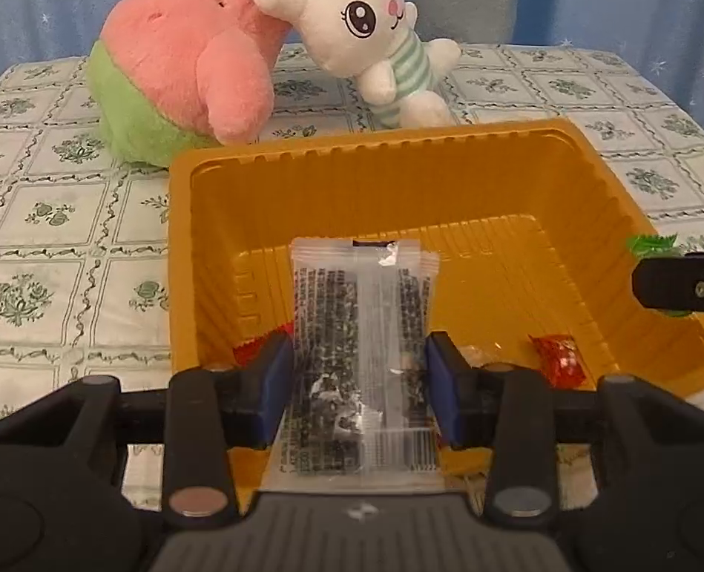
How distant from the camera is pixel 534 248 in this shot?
1.198 ft

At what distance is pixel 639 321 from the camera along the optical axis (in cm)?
29.5

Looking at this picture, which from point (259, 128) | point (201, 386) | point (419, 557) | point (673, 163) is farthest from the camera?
point (673, 163)

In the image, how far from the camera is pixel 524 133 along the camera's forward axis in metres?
0.34

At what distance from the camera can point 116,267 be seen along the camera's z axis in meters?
0.34

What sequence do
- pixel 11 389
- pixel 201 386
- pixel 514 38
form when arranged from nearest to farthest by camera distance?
pixel 201 386 → pixel 11 389 → pixel 514 38

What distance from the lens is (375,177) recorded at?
33.9cm

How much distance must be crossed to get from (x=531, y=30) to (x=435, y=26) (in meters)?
0.16

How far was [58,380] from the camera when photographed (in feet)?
0.92

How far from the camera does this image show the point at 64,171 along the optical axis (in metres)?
0.40

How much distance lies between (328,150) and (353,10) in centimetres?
13.2

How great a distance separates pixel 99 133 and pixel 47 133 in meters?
0.06

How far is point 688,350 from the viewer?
259 millimetres

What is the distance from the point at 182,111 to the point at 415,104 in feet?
0.61

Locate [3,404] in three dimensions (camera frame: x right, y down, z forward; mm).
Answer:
(-196, 74, 265)

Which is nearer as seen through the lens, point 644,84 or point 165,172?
point 165,172

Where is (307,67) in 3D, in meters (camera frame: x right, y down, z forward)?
(-0.046, -0.221, 0.532)

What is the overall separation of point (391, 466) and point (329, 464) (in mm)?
16

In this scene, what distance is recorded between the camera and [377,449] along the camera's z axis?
0.14m

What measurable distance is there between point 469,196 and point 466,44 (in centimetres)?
35.0

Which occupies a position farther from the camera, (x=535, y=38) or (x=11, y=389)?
(x=535, y=38)

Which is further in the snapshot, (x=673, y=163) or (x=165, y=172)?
(x=673, y=163)

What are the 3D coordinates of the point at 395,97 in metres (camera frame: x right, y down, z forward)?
(0.034, -0.148, 0.418)
